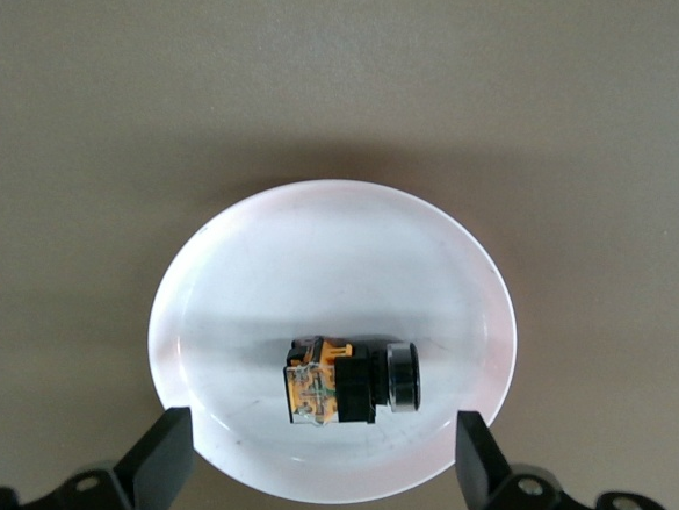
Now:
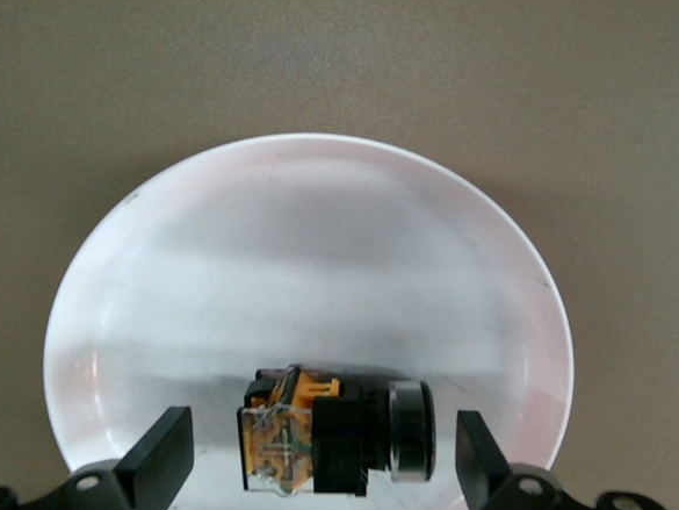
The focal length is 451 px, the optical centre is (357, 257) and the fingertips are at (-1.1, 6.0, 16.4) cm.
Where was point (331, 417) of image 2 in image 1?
[347, 371]
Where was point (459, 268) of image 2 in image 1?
[432, 262]
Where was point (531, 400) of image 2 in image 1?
[488, 353]
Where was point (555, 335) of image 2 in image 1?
[504, 307]
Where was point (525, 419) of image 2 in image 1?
[485, 366]
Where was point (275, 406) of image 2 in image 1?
[309, 364]
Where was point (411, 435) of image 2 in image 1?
[403, 380]
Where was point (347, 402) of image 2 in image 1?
[358, 359]
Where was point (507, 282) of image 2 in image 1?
[469, 270]
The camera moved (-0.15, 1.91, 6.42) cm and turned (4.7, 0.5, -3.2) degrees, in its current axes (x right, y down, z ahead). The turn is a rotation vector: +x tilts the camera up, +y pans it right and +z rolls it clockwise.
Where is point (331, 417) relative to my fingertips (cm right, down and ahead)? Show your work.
In image 1: (347, 371)
Lens distortion: small
With the camera's turn undone = (347, 371) rotated by (-4.7, -0.5, 3.2) degrees = (335, 410)
Parallax in y = 410 − 417 = -7 px, too small to triangulate
Depth by eye ≈ 15.1 cm
Right of the camera = (x − centre x) × depth / focal length = (331 − 357) × 15.1 / 451 = -0.9 cm
Down from the camera = (y − centre y) × depth / focal length = (417 − 257) × 15.1 / 451 = 5.4 cm
Offset = (right, down, depth) − fingertips = (-0.9, 5.4, 15.1) − (-1.1, 6.0, 16.4) = (0.2, -0.6, -1.3) cm
Between the fingers? yes
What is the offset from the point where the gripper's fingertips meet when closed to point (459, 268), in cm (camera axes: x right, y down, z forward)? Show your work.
In image 1: (432, 262)
Lens distortion: small
With the camera's turn undone = (432, 262) rotated by (-4.7, -0.5, 3.2) degrees = (427, 303)
Parallax in y = 303 − 268 = 35 px
Pixels from centre = 303 − 257 = 46 px
Depth = (focal length × move down − pixels from centre × move ahead) / parallax = (451 × 1.91 − 46 × 6.42) / 35 = (861.41 − 295.32) / 35 = 566.09 / 35 = 16.2 cm
Right of the camera = (x − centre x) × depth / focal length = (459 − 357) × 16.2 / 451 = 3.7 cm
Down from the camera = (y − centre y) × depth / focal length = (268 − 257) × 16.2 / 451 = 0.4 cm
Offset = (right, down, depth) − fingertips = (3.7, 0.4, 16.2) − (-1.1, 6.0, 16.4) = (4.8, -5.6, -0.2) cm
Between the fingers? no
